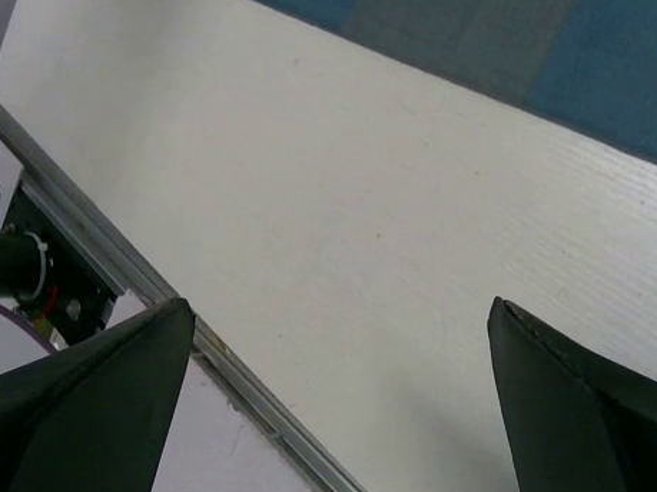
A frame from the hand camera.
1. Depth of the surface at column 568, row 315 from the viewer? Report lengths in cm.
Depth: 27.3 cm.
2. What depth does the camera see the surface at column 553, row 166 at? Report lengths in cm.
Looks like 28.4 cm.
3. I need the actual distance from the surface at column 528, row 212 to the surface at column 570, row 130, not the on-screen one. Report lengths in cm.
They're about 4.6 cm apart.
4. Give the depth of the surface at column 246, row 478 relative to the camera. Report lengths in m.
Depth: 0.392 m.
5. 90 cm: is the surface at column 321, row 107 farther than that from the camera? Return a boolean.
False
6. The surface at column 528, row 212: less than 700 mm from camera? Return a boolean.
True
